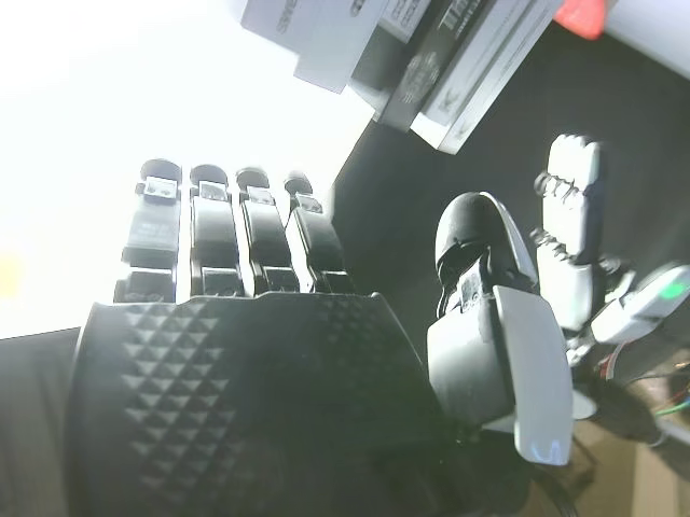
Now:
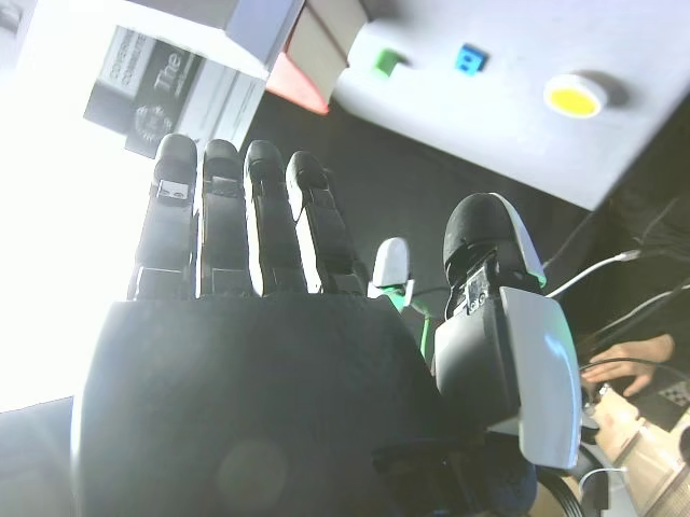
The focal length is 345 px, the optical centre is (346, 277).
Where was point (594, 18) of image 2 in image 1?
out of view
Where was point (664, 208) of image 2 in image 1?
out of view
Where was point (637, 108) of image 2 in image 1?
out of view
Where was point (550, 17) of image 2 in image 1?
out of view
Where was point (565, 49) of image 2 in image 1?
out of view
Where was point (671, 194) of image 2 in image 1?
out of view
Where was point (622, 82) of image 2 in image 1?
out of view
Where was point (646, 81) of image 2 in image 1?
out of view
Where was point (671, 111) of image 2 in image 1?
out of view
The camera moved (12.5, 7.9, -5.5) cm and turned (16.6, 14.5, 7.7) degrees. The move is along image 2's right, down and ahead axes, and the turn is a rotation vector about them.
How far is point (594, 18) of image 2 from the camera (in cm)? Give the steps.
Same point in image 1: out of view, so can't triangulate
Depth by eye ≈ 22.8 cm
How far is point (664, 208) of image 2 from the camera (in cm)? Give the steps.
Same point in image 1: out of view, so can't triangulate
Depth by eye ≈ 69.8 cm
